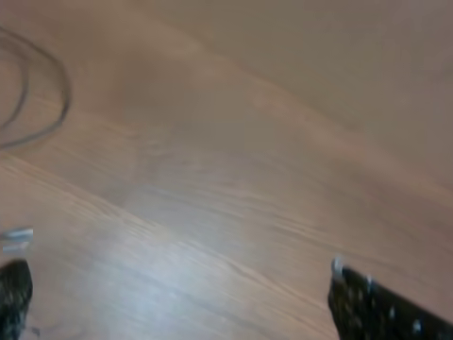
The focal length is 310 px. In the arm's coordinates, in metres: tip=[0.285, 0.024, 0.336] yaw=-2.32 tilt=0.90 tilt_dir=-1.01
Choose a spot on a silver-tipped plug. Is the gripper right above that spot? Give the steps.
Silver-tipped plug: pixel (14, 237)
Where the gripper would land: (101, 295)
Offset right in the image ≈ -0.116 m
Offset up in the image ≈ 0.068 m
Image right, in the arm's axes = (cos(yaw), sin(yaw)) = (cos(-2.32), sin(-2.32)) = (-0.681, -0.732)
Image up, in the arm's axes = (-sin(yaw), cos(yaw)) = (0.732, -0.681)
Move = offset right · image right + offset up · image up = -0.116 · (-0.681, -0.732) + 0.068 · (0.732, -0.681) = (0.129, 0.039) m
Target = tip + move = (0.285, 0.024) + (0.129, 0.039) = (0.414, 0.063) m
Length of the move = √(0.129² + 0.039²) = 0.135 m
Lined up (within 0.02 m)? 0.135 ≥ 0.02, so no
